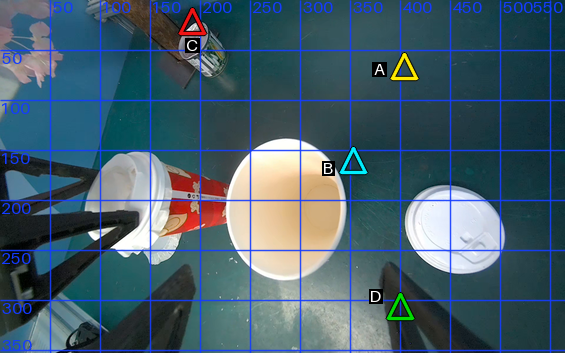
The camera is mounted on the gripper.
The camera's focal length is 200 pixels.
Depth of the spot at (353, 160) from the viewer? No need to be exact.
Around 290 millimetres.
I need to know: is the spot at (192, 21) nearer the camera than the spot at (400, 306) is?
No.
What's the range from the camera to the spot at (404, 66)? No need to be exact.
Around 290 millimetres.
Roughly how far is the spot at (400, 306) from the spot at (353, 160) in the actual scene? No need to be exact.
Around 223 millimetres.
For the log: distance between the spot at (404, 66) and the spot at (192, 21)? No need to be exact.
Around 513 millimetres.
